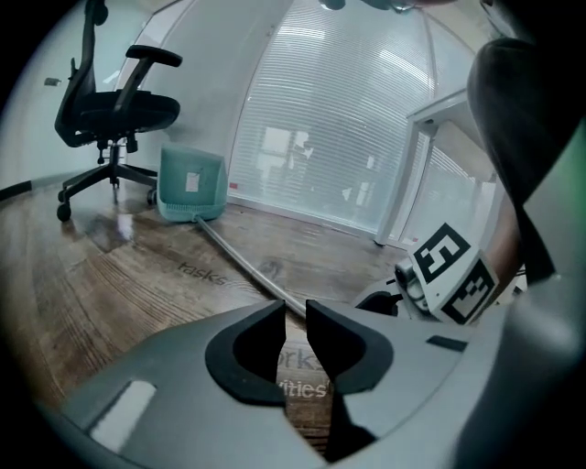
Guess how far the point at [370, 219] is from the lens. ~75.5 centimeters
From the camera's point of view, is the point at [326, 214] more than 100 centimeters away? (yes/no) no
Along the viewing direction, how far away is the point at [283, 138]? ~62.5 centimeters
